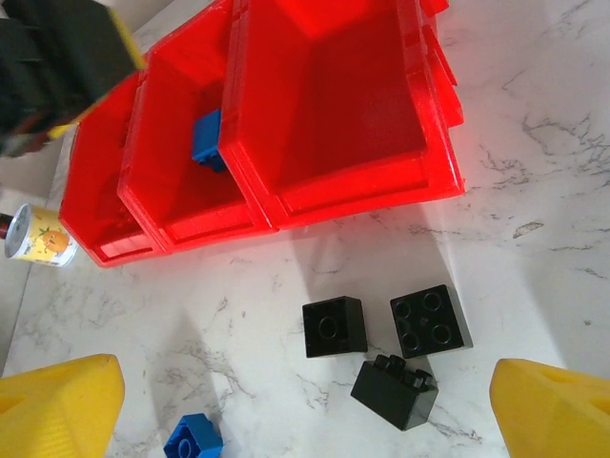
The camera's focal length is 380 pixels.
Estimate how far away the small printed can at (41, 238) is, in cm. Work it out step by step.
Real size ≈ 6.9 cm
Endpoints: (38, 262), (47, 209)
Apparent size = √((47 − 38)² + (262 − 209)²) = 54 px
Depth = focal length × real size ÷ apparent size = 380 × 6.9 ÷ 54 = 48.6 cm
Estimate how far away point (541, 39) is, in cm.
21.1
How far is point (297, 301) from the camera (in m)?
0.266
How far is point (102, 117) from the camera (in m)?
0.402
